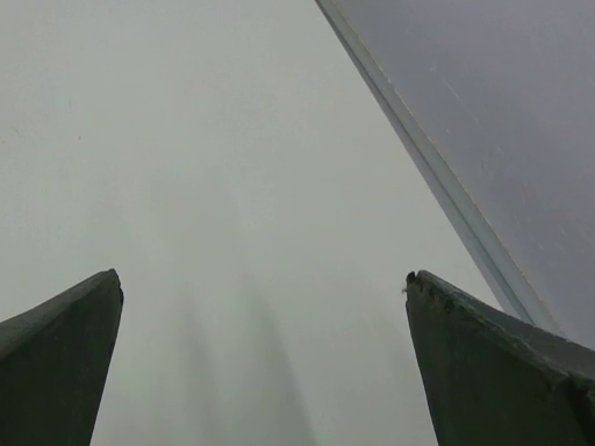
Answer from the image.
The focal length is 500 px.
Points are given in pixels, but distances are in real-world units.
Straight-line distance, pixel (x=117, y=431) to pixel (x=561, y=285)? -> Best guess: 31.4 centimeters.
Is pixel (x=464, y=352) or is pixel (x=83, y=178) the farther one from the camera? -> Pixel (x=83, y=178) lies farther out.
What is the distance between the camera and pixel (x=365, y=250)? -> Somewhere near 30.4 centimeters.
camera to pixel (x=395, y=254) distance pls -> Depth: 30.9 centimeters.
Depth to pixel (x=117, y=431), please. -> Maybe 20.4 centimeters.
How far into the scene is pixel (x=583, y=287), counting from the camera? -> Somewhere near 35.4 centimeters.
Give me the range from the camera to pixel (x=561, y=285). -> About 36.9 centimeters.
